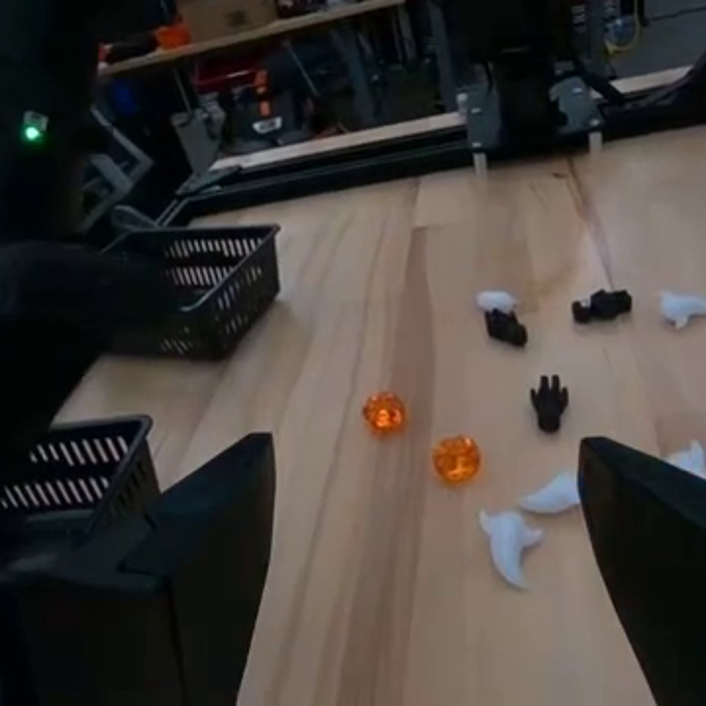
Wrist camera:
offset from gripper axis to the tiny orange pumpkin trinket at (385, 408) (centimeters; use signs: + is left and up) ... +1.9, -8.8
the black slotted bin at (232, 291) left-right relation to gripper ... left
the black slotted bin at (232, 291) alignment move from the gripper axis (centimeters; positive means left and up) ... +12.5, -4.8
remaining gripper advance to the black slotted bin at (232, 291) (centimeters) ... 32.2
